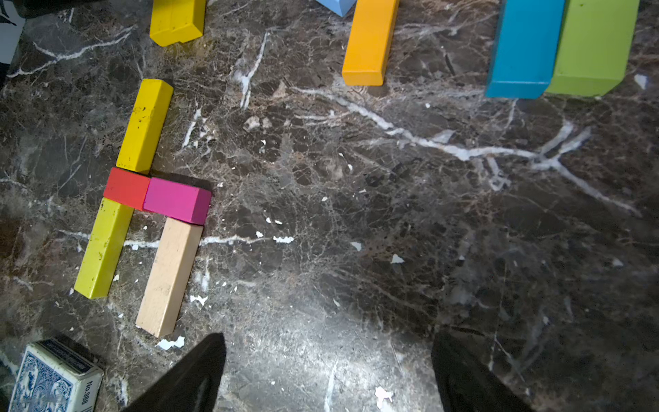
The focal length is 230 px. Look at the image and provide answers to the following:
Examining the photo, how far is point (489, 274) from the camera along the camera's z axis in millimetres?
139

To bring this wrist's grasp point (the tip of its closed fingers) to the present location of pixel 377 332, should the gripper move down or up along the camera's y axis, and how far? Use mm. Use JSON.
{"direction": "down", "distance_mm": 24}

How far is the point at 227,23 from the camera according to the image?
0.767 feet

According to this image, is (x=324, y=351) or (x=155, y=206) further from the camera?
(x=155, y=206)

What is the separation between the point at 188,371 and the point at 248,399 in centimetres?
13.4

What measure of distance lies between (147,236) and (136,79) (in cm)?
17.5

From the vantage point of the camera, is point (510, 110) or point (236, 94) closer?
point (510, 110)

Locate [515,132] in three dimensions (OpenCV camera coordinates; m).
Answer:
(0.119, -0.046, 0.145)

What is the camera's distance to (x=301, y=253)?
0.177 metres

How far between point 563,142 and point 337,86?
152 mm

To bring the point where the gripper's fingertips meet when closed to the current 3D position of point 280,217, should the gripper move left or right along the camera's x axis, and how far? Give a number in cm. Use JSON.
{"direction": "left", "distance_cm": 3.7}

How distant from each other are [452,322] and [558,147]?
0.379 feet

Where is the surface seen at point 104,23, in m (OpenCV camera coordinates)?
(-0.289, -0.229, 0.302)

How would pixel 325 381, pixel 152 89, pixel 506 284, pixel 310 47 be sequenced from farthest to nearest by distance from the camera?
pixel 152 89 > pixel 310 47 > pixel 325 381 > pixel 506 284

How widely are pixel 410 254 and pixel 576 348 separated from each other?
3.65 inches

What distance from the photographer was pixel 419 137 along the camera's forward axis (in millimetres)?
162

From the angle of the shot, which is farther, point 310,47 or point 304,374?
point 310,47

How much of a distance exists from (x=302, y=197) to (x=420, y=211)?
0.087 metres

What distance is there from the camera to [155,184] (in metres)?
0.213

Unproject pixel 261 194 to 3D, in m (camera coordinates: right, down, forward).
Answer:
(-0.054, -0.013, 0.194)

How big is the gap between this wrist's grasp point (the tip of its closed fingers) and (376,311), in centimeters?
6.9

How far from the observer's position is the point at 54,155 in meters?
0.296

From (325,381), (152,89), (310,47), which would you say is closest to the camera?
(325,381)

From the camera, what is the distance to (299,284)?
174mm

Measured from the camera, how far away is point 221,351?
92 mm

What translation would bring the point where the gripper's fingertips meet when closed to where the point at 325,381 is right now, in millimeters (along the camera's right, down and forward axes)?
(-1, 58, 63)

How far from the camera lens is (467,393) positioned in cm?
7.2
